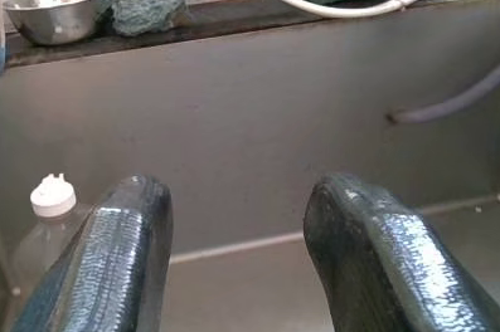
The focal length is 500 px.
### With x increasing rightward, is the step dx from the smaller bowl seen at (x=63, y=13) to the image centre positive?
Yes.

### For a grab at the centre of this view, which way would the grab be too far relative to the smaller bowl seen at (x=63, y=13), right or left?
Right.

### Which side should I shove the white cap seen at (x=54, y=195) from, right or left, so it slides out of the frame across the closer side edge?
Right.

